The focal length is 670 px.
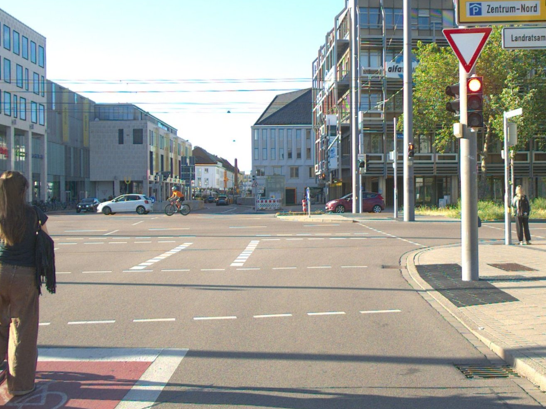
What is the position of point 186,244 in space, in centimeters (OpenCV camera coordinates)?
(-240, 107, 1895)

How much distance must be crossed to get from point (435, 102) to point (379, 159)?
8.07 metres

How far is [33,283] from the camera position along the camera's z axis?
16.8ft

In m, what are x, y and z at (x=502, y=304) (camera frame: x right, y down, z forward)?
(3.00, 1.25, 8.60)

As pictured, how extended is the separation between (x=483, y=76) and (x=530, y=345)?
5287 centimetres

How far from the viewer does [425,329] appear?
736 centimetres

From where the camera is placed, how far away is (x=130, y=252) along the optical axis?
1693 centimetres

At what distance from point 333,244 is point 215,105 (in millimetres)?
16572

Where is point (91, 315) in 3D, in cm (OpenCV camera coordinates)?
(-219, 128, 837)

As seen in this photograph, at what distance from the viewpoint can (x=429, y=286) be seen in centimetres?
1052

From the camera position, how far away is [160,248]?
18.0 m

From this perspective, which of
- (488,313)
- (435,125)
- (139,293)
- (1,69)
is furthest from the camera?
(1,69)

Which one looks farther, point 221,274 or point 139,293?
point 221,274

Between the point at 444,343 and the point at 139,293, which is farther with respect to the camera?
the point at 139,293

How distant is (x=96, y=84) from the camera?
3400 centimetres

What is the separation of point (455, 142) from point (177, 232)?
48.2m

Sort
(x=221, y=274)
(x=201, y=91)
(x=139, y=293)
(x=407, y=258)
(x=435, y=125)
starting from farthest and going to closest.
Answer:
1. (x=435, y=125)
2. (x=201, y=91)
3. (x=407, y=258)
4. (x=221, y=274)
5. (x=139, y=293)

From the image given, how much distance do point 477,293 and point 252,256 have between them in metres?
6.81

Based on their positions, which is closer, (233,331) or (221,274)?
(233,331)

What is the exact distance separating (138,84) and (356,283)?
25550 millimetres

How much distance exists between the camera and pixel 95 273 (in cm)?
1233

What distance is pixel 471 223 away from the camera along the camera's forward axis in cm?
2693

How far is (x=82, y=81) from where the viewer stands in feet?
111
